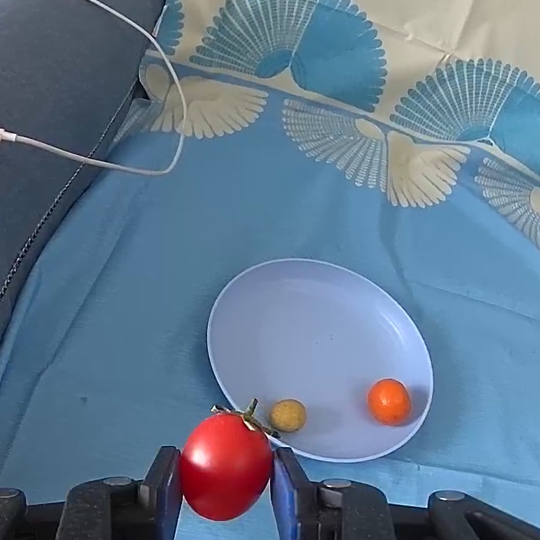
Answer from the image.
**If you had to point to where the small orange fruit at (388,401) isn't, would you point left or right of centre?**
left

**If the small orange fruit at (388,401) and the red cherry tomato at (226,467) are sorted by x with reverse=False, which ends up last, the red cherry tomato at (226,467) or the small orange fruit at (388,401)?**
the small orange fruit

